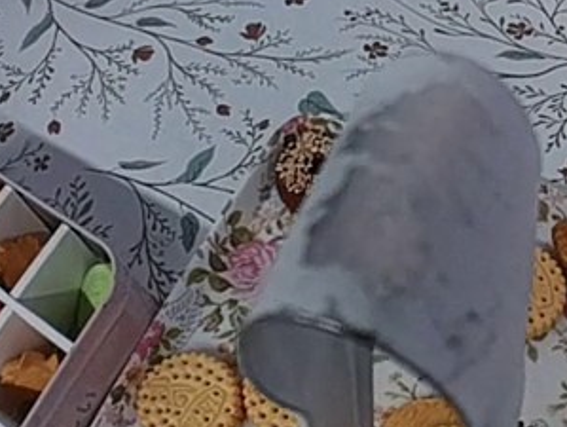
camera depth of the surface at (x=535, y=344) - 267 mm.
camera depth of the surface at (x=148, y=388) - 278 mm.
camera depth of the surface at (x=124, y=148) - 368 mm.
camera depth of the surface at (x=146, y=272) - 324 mm.
